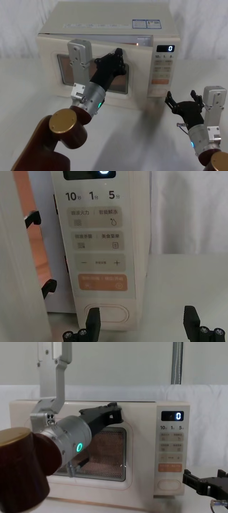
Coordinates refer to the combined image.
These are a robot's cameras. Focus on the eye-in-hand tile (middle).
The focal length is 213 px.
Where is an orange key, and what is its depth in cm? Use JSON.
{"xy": [102, 282], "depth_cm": 25.2}
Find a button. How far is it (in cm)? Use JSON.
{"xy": [106, 314], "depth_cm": 27.1}
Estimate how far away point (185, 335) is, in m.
0.286
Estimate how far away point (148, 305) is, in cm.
34.6
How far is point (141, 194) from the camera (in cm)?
27.5
